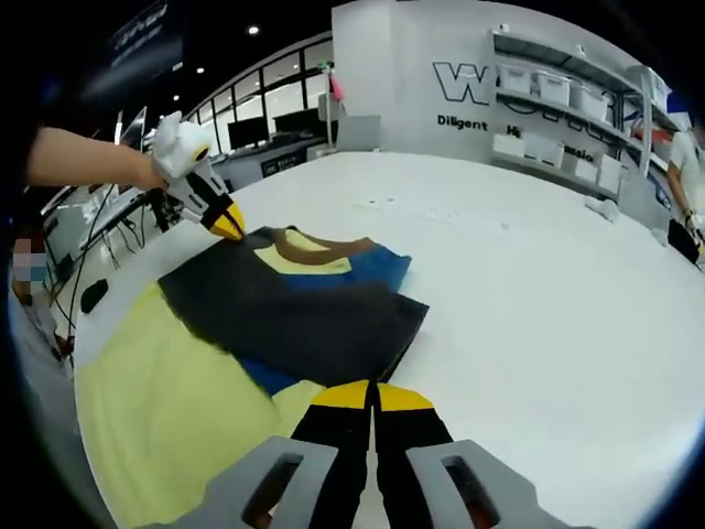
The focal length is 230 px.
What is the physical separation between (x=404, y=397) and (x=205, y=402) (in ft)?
0.488

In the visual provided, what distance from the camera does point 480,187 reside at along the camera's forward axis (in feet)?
1.563

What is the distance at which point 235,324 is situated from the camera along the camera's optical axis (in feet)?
0.583

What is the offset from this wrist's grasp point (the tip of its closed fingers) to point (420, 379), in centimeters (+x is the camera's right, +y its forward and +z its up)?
(2.6, 1.6, -1.5)

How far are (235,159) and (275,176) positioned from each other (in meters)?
1.745

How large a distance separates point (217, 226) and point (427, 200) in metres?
0.355

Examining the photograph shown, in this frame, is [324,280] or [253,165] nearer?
[324,280]

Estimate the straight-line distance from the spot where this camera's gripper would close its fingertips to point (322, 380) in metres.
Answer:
0.038

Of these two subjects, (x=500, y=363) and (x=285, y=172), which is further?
(x=285, y=172)

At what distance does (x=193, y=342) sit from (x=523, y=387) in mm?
280

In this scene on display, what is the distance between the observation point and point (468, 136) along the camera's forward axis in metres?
1.905

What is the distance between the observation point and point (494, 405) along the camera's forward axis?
0.390 ft

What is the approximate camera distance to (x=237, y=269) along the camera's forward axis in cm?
24.6

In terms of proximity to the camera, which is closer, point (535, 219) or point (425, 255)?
point (425, 255)

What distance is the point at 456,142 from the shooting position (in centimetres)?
200.4

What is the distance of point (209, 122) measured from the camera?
3.776 m

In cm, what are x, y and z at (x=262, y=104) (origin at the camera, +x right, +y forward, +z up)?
(-189.0, 311.7, 316.3)

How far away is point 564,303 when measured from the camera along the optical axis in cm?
17.8

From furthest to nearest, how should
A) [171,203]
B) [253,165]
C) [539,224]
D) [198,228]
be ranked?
1. [253,165]
2. [198,228]
3. [539,224]
4. [171,203]

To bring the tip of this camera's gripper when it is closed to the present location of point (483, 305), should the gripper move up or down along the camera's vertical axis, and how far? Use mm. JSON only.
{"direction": "up", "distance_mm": 28}

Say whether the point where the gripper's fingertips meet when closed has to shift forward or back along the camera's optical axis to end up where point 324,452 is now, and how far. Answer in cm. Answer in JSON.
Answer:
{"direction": "back", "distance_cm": 7.5}

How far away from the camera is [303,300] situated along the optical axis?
0.191m

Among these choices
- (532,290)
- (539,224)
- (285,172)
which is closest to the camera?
(532,290)

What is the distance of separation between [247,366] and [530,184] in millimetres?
797

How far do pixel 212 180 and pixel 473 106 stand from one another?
2.497m

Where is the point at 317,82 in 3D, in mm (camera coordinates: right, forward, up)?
(-710, 2540, 2902)

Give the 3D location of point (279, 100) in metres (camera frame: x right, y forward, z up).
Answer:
(-1.481, 2.970, 3.011)
